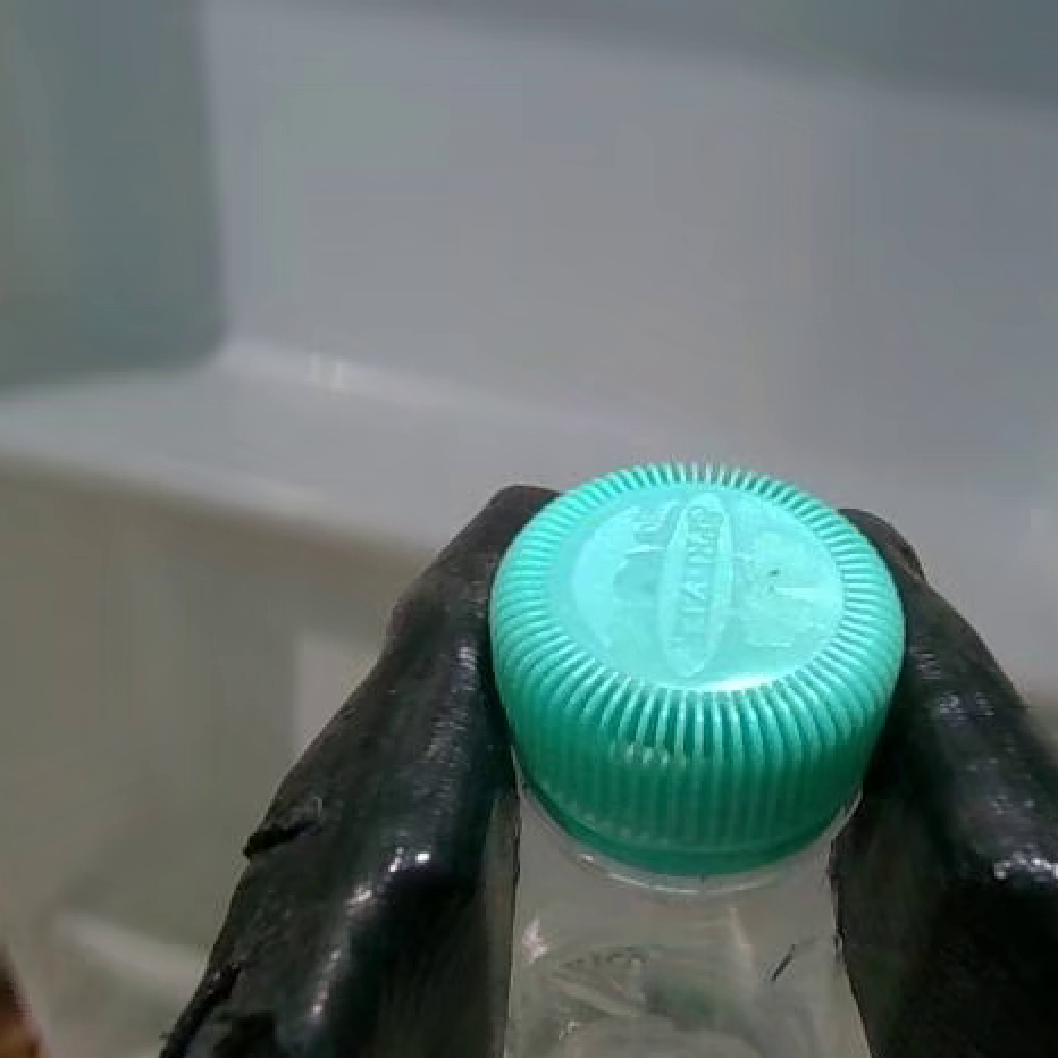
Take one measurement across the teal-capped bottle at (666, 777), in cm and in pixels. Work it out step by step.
Real size ~ 2.5 cm
Edges: (523, 777), (861, 777)
Size in pixels = 861 - 523 = 338 px
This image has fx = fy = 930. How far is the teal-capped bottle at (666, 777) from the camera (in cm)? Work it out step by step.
Distance = focal length * real size / size in pixels = 930 * 2.5 / 338 = 6.9 cm
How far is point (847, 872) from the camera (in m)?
0.075
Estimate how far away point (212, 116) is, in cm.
22.9
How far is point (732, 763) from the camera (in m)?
0.064
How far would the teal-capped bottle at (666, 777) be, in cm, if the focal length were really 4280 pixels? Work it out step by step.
Distance = focal length * real size / size in pixels = 4280 * 2.5 / 338 = 31.7 cm
